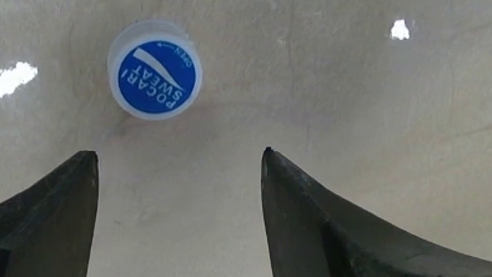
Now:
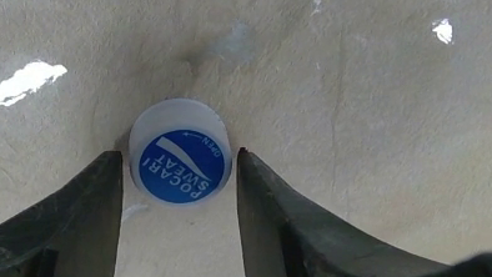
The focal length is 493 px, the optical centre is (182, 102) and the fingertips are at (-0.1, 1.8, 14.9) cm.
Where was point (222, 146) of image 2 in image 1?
[193, 58]
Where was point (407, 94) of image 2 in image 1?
[352, 11]
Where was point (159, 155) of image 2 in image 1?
[135, 66]
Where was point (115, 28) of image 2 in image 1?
out of view
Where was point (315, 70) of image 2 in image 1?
out of view
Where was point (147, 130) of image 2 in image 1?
[123, 46]
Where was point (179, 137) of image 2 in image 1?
[154, 48]
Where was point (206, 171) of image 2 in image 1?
[179, 81]
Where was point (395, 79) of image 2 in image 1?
out of view
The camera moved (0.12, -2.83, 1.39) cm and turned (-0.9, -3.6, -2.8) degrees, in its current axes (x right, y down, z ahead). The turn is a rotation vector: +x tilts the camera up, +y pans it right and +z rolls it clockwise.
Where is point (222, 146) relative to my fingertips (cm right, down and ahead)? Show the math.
In image 1: (193, 58)
Lens distortion: small
Without the rotation = (193, 58) rotated by (0.9, 3.6, 2.8) degrees = (226, 51)
Parallax in y = 51 - 146 = -95 px
Pixels from centre = 51 - 102 = -51 px
Depth = (focal length * move down - pixels from centre * move ahead) / parallax = (493 * (-2.83) - (-51) * 1.39) / (-95) = (-1395.19 - (-70.89)) / (-95) = -1324.3 / (-95) = 13.9 cm
Right of the camera = (x - centre x) * depth / focal length = (222 - 182) * 13.9 / 493 = 1.1 cm
Down from the camera = (y - centre y) * depth / focal length = (146 - 102) * 13.9 / 493 = 1.2 cm
From the fingertips = (right, down, depth) - fingertips = (1.1, 1.2, 13.9) - (-0.1, 1.8, 14.9) = (1.2, -0.6, -1.0) cm
Between the fingers? maybe
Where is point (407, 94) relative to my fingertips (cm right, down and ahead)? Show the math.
In image 1: (352, 11)
Lens distortion: small
Without the rotation = (352, 11) rotated by (0.9, 3.6, 2.8) degrees = (393, 10)
Parallax in y = 10 - 94 = -84 px
Pixels from centre = 10 - 102 = -92 px
Depth = (focal length * move down - pixels from centre * move ahead) / parallax = (493 * (-2.83) - (-92) * 1.39) / (-84) = (-1395.19 - (-127.88)) / (-84) = -1267.31 / (-84) = 15.1 cm
Right of the camera = (x - centre x) * depth / focal length = (407 - 182) * 15.1 / 493 = 6.9 cm
Down from the camera = (y - centre y) * depth / focal length = (94 - 102) * 15.1 / 493 = -0.2 cm
From the fingertips = (right, down, depth) - fingertips = (6.9, -0.2, 15.1) - (-0.1, 1.8, 14.9) = (7.0, -2.0, 0.2) cm
Between the fingers? no
